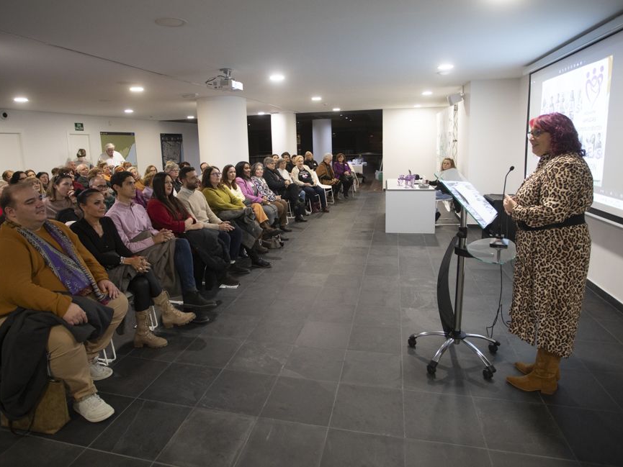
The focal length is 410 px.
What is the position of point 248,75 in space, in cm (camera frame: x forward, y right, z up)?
(604, -93, 235)

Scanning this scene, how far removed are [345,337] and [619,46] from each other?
3.28 metres

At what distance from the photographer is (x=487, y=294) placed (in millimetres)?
4010

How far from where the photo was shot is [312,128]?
18330 mm

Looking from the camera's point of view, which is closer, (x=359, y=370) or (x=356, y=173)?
(x=359, y=370)

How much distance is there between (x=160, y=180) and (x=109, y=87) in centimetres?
408

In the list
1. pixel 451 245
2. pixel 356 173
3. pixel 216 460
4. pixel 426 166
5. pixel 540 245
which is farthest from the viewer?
pixel 356 173

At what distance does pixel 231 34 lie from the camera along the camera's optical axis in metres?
3.81

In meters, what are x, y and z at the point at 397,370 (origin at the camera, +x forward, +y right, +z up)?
(2.71, 0.57, -0.92)

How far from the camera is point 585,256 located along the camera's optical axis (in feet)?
7.39

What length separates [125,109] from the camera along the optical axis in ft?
34.2

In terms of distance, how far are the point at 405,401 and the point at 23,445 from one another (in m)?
2.07

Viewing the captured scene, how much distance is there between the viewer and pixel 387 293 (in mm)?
4105

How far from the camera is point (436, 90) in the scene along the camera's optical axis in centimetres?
849

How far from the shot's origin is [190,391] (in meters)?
2.52

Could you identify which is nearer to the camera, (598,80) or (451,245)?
(451,245)

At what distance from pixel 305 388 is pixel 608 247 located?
319 centimetres

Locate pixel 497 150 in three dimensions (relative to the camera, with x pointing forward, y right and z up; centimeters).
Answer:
(712, 324, 146)

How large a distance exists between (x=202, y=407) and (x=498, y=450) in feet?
5.21

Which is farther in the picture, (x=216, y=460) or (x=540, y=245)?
(x=540, y=245)

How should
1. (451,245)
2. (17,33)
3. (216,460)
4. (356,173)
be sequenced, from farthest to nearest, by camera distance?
1. (356,173)
2. (17,33)
3. (451,245)
4. (216,460)

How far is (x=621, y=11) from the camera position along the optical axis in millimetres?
3430

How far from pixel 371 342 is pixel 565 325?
1.30m
